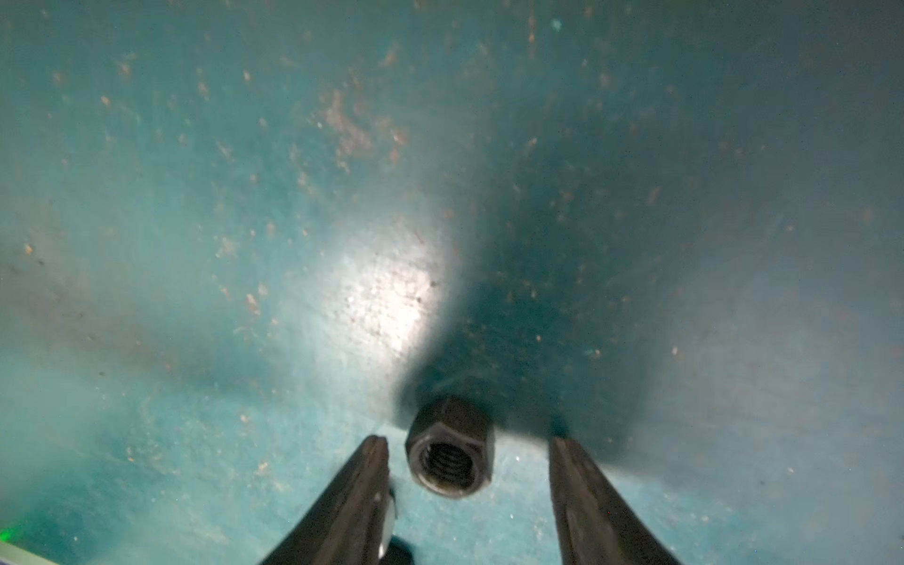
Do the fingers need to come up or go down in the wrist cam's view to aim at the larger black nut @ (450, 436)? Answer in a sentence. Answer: To line up on the larger black nut @ (450, 436), the camera view shows the gripper should go up.
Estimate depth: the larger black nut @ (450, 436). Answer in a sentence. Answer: Measured from the camera, the larger black nut @ (450, 436) is 3.5in away.
